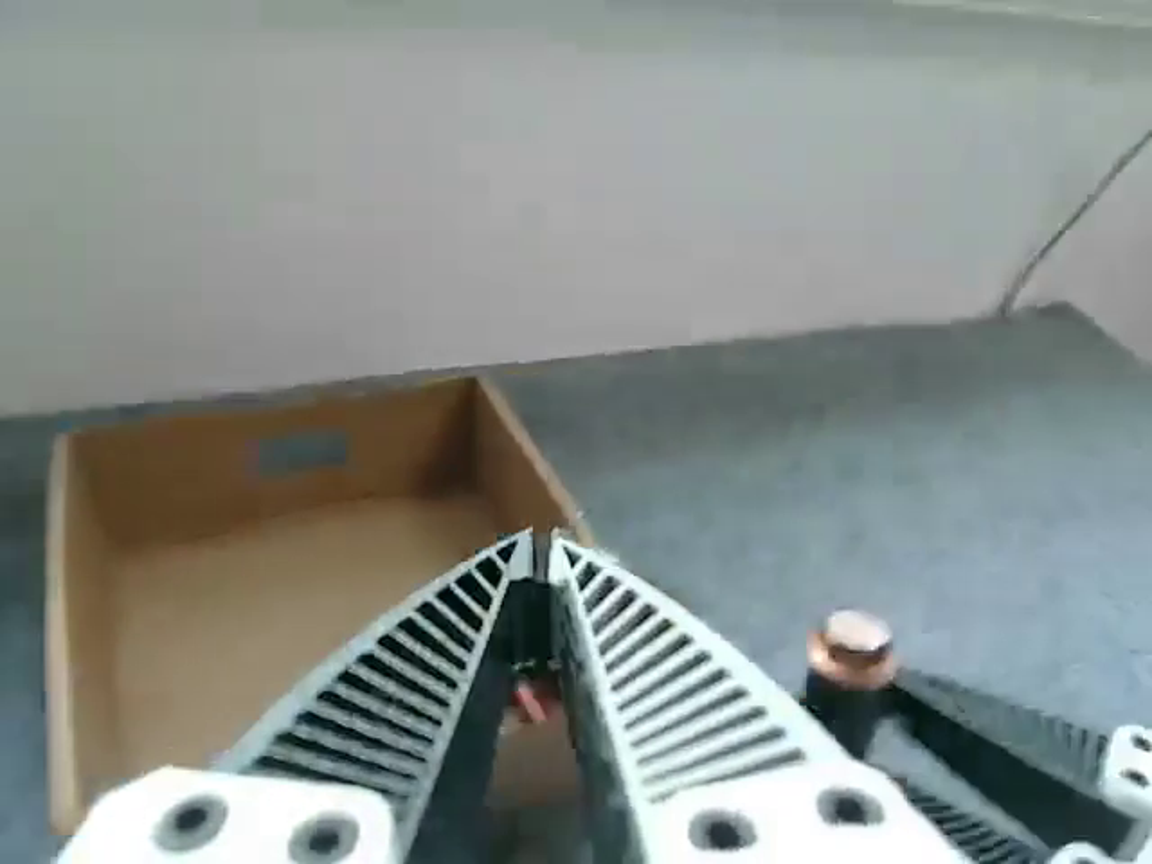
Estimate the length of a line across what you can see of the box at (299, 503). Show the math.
Physical span ≈ 19.6 cm
Opposite edges: (48, 651), (495, 389)
Span in the image = √((495 - 48)² + (651 - 389)²) = 518 px
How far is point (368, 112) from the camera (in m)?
0.40
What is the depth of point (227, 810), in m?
0.07
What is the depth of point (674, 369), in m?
0.55
